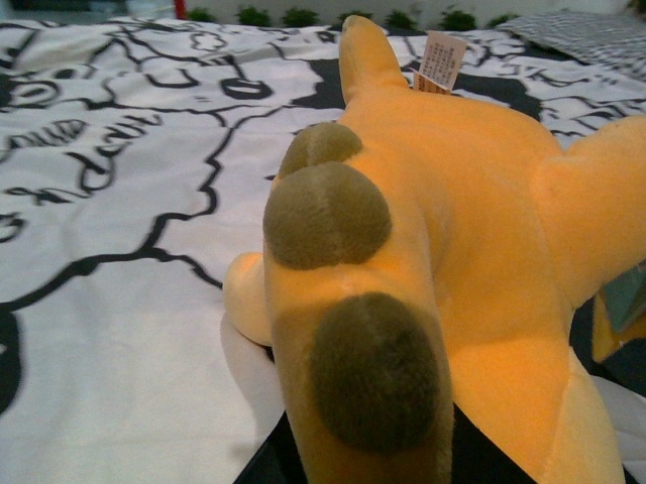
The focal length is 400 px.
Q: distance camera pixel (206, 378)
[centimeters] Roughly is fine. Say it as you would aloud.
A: eighteen centimetres
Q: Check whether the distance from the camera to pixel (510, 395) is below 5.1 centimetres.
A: no
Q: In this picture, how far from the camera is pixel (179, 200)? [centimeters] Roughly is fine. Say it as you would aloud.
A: thirty-two centimetres
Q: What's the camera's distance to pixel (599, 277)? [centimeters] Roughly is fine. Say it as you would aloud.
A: fourteen centimetres
